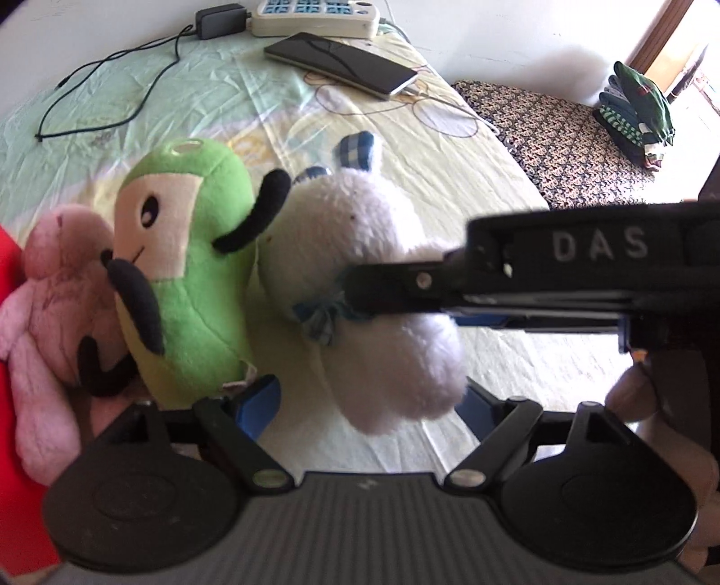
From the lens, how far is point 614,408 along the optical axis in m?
0.078

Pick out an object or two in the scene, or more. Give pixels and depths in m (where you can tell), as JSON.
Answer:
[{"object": "power strip", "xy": [314, 17], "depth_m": 0.298}, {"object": "phone", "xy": [341, 62], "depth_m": 0.283}, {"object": "charger", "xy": [221, 22]}, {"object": "red box", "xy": [16, 517]}, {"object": "white plush rabbit", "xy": [369, 251], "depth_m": 0.120}, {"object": "pink plush", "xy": [54, 293]}]

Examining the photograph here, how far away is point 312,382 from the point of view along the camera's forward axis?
167 mm

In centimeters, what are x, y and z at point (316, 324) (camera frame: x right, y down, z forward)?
(-2.2, 1.0, 13.1)

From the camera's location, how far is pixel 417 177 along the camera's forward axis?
24.1 centimetres

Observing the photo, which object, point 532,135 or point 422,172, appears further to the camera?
point 532,135

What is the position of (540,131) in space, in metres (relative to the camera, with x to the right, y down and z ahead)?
(0.338, -0.337, 0.549)

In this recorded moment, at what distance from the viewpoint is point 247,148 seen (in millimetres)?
225

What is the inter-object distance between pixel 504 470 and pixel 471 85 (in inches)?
28.19

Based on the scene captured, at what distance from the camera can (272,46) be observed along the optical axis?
27.9 cm

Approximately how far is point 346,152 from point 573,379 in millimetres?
202

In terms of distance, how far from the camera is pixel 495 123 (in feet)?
1.693

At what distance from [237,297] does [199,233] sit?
0.101 feet

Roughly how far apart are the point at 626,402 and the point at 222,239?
0.491 feet

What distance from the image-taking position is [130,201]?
110 millimetres

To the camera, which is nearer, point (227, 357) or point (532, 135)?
point (227, 357)

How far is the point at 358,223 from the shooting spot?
0.120 metres

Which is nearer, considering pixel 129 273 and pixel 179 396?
pixel 129 273
